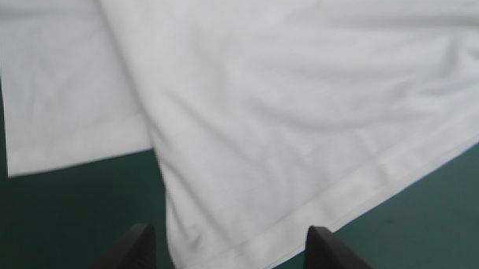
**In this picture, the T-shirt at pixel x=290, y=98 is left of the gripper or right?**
Right.

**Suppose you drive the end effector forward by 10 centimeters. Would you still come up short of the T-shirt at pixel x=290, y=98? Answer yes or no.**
Yes.

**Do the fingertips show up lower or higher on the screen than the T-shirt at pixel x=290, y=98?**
Lower.

